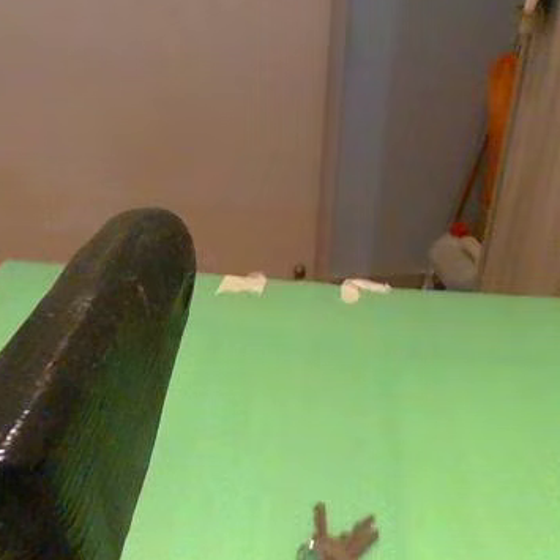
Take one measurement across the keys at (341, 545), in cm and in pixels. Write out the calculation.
True size ≈ 3.2 cm
Endpoints: (310, 534), (365, 554)
Apparent size = √((365 - 310)² + (554 - 534)²) = 59 px
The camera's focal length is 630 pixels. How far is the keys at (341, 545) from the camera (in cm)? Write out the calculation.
Depth = focal length · true size / apparent size = 630 · 3.2 / 59 = 34.2 cm
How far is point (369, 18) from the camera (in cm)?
102.6
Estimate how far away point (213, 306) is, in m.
0.558
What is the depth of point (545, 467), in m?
0.413
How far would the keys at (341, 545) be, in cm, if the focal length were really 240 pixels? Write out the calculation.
Depth = focal length · true size / apparent size = 240 · 3.2 / 59 = 13.0 cm
